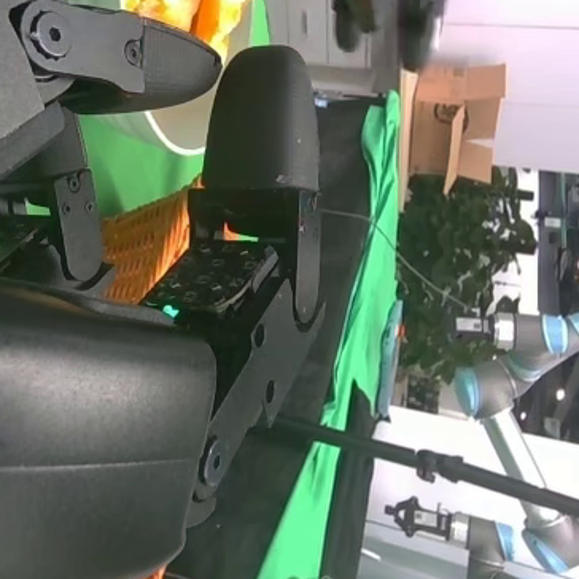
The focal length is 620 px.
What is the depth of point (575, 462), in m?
1.726
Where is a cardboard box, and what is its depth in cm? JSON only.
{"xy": [450, 105], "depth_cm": 236.3}
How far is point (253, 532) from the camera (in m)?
0.831
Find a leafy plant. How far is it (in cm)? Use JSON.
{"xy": [462, 237], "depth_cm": 442.1}
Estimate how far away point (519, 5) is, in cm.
234.1
